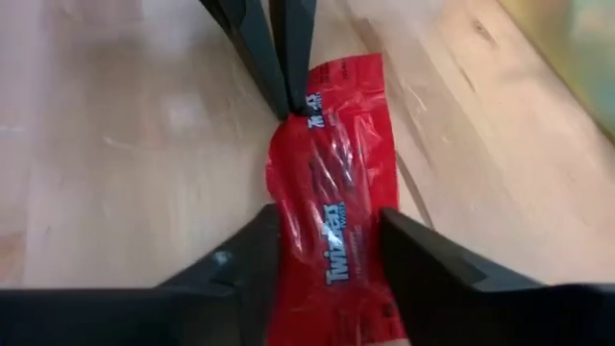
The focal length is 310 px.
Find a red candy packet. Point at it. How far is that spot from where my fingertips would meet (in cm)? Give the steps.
Where the fingertips would meet: pixel (336, 225), depth ≈ 10.9 cm
Red candy packet: pixel (332, 179), depth ≈ 10.0 cm
Forward = object depth - fingertip depth = 10.0 - 10.9 = -0.9 cm
Right of the fingertips ≈ -0.2 cm
Down from the fingertips ≈ -1.6 cm
Distance = √(forward² + right² + down²) = √((-0.9)² + (-0.2)² + (-1.6)²) = 1.8 cm
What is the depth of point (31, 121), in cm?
10.3
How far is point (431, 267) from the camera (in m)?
0.073
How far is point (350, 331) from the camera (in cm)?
8.6
